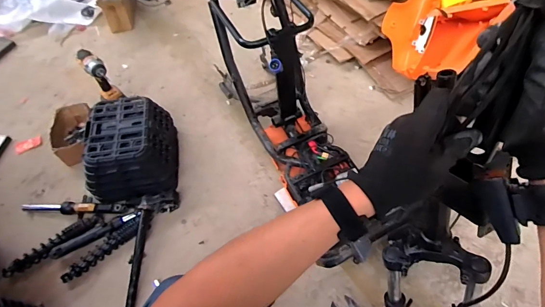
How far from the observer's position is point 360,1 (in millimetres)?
1314

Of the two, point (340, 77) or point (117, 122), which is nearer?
point (117, 122)

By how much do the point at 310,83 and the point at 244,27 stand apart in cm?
56.5

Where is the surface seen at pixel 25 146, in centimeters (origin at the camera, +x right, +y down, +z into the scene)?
(-94.8, -2.5, 131.9)

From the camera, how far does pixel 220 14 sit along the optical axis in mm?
947

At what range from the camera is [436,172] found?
313mm

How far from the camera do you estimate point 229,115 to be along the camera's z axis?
131.1 cm

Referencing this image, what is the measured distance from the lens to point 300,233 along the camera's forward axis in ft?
1.066

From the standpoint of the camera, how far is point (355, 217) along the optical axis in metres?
0.328

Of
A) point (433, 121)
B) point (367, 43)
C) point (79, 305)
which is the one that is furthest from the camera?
point (367, 43)

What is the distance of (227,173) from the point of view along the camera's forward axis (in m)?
1.161

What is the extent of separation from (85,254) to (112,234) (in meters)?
0.092

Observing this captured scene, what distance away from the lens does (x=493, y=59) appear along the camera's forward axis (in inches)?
10.72

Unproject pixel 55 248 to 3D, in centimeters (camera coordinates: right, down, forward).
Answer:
(-65.4, 28.7, 102.5)

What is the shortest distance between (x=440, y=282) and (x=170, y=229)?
0.808 metres

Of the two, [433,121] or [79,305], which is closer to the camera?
[433,121]

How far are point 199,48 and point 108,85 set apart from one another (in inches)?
17.76

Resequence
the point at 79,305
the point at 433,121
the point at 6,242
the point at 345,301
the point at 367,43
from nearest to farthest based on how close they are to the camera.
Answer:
the point at 433,121
the point at 345,301
the point at 79,305
the point at 6,242
the point at 367,43

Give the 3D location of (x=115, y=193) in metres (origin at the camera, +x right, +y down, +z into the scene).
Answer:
(-0.504, 0.131, 1.092)

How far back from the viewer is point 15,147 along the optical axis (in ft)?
4.330

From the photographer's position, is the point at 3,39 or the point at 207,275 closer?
the point at 207,275

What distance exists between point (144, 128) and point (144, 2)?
1.046 metres

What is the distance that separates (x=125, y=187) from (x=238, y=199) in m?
0.359
